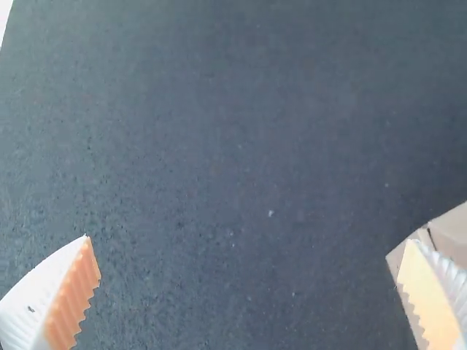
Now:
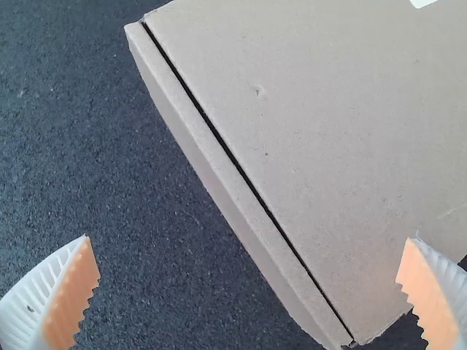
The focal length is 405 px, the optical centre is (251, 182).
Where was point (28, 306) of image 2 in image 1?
on the gripper
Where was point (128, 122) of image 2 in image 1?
[363, 256]
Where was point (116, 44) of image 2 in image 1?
[355, 190]
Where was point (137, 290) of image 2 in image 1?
out of view
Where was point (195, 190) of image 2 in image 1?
[400, 310]
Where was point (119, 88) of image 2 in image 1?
[357, 228]
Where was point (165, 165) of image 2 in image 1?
[384, 291]
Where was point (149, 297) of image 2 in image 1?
out of view
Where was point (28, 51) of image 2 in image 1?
[273, 172]
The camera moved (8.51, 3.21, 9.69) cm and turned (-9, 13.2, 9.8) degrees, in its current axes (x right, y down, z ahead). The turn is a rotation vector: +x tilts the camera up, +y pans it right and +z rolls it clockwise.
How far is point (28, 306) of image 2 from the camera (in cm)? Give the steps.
Match in image 1: it moves with the camera, so can't triangulate
Depth by eye ≈ 8.6 cm
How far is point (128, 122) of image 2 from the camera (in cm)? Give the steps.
Match in image 1: (363, 256)
Lens distortion: too large to triangulate
Depth by eye ≈ 20.5 cm
